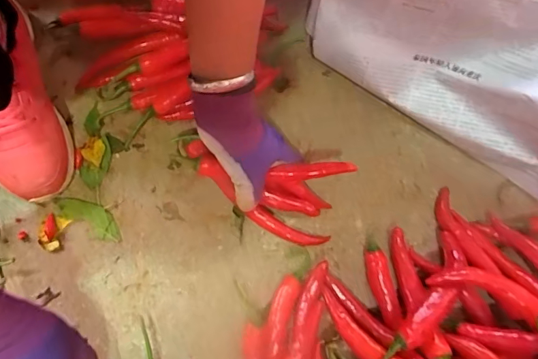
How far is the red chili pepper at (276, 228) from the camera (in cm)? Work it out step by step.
Edges: (235, 207), (318, 244)
True span ≈ 9.4 cm
Span in the image = √((318 - 235)² + (244 - 207)²) = 91 px
Focal length ≈ 440 px
Distance from the camera = focal length × true span / span in the image = 440 × 9.4 / 91 = 45.5 cm
